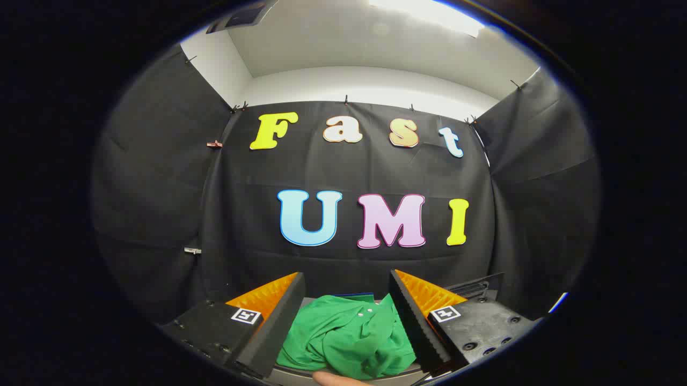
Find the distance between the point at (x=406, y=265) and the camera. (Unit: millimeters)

853 mm

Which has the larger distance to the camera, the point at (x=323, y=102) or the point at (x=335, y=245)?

The point at (x=323, y=102)

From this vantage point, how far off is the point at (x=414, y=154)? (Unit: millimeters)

1047 mm

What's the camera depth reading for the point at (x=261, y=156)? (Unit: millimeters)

950 mm

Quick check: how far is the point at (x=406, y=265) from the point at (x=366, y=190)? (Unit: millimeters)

538 mm

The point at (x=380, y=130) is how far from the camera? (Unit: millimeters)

1075 mm

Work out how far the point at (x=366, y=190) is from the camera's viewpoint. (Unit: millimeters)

956 mm

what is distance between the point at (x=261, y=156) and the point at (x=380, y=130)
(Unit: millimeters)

796 mm

